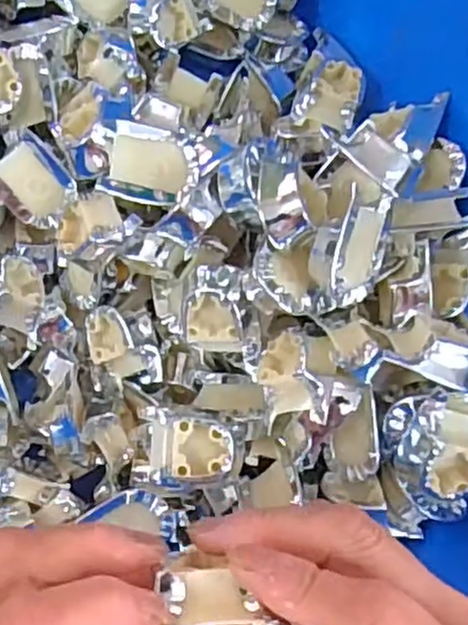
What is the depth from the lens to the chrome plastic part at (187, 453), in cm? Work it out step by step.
Edge pixels: (149, 451), (237, 451)
True span parallel to the image plane ≈ 4.4 cm
Apparent span = 237 - 149 = 88 px
Focal length ≈ 680 px
Depth = focal length · true span / apparent span = 680 · 4.4 / 88 = 34.0 cm
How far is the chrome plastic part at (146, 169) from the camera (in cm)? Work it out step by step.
Edge pixels: (107, 157), (192, 173)
True span parallel to the image plane ≈ 4.4 cm
Apparent span = √((192 - 107)² + (173 - 157)²) = 86 px
Depth = focal length · true span / apparent span = 680 · 4.4 / 86 = 34.8 cm
